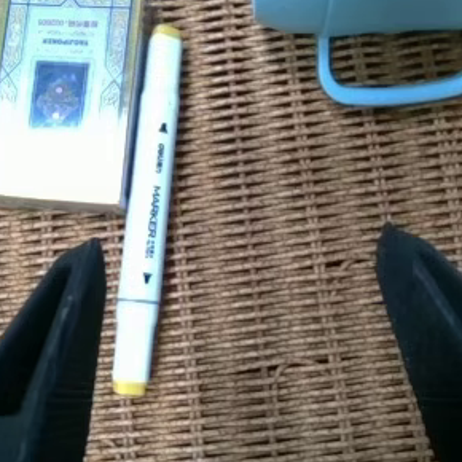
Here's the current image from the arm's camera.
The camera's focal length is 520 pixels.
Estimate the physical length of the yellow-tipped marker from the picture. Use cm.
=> 15.0 cm
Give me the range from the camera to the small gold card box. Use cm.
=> 20.8 cm
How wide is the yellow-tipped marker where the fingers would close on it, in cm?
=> 1.6 cm
